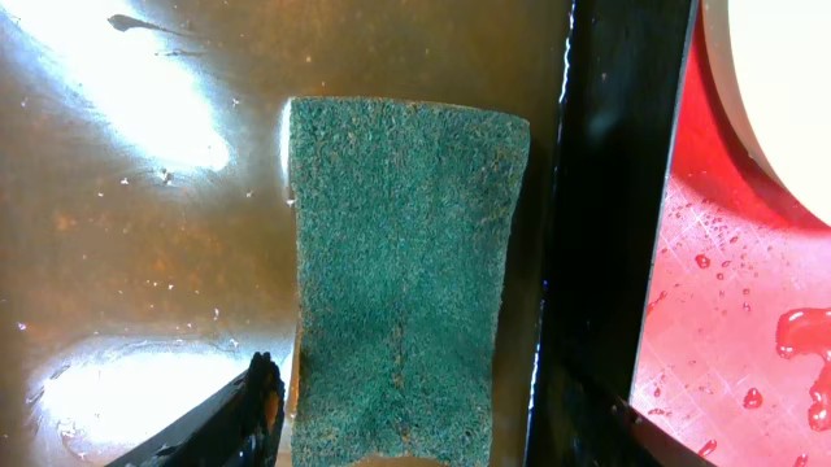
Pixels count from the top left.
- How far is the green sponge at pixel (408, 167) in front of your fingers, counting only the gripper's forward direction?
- 1.7 centimetres
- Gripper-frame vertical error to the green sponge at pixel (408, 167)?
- 4.5 centimetres up
